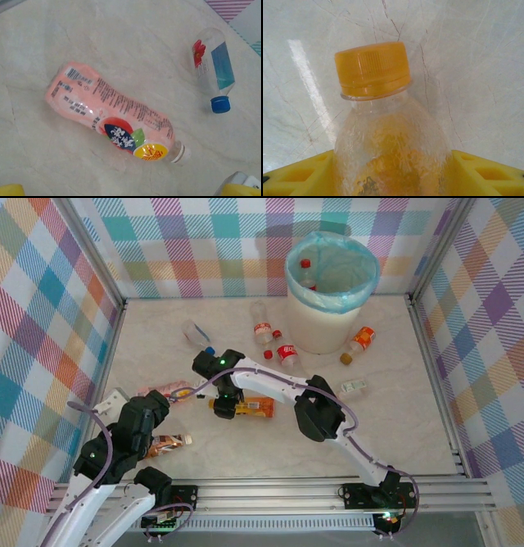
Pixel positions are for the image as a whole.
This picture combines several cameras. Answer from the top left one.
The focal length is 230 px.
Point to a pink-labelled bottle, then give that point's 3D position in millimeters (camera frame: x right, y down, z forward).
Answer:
[112, 116], at (-21, 23, 270)

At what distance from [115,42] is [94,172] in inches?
8.84

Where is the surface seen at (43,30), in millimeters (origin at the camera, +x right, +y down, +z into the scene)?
(-134, -104, 343)

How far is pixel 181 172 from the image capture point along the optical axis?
0.346 meters

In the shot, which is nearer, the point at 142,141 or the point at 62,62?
the point at 142,141

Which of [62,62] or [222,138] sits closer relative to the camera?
[62,62]

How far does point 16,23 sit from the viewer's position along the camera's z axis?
0.328m

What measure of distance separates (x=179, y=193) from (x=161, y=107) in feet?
0.447

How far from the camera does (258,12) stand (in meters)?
0.570

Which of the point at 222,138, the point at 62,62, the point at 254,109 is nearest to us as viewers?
the point at 62,62

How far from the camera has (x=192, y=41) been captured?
49.6 centimetres

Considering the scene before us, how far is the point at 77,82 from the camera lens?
26.2 centimetres

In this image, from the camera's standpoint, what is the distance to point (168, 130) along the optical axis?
11.25 inches

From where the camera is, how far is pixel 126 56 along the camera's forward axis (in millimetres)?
394

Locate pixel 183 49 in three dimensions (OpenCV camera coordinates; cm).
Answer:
(10.8, -10.0, 47.2)

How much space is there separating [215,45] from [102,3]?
0.224m

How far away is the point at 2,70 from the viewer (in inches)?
11.43

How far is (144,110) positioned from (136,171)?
0.094m
